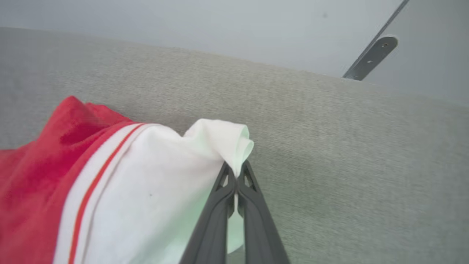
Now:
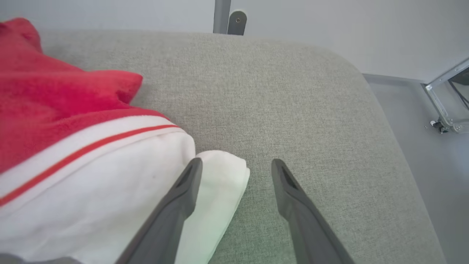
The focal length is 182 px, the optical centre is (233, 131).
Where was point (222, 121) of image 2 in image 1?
[391, 208]
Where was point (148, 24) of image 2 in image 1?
[285, 43]
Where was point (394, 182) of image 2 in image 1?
out of view
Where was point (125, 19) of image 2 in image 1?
[266, 35]
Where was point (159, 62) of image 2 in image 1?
[328, 120]
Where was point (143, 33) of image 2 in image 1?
[308, 77]
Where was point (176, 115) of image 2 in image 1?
[348, 192]
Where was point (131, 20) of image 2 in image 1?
[271, 37]
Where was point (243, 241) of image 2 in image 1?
out of view
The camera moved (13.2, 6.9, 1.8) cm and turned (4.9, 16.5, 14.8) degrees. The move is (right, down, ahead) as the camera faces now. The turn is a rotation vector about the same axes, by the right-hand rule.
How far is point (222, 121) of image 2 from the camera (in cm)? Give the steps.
In image 1: (391, 208)
Lens distortion: too large to triangulate
Estimated depth ≈ 19.3 cm
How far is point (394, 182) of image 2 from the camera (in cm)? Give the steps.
In image 1: out of view, so can't triangulate
Estimated depth ≈ 20.3 cm
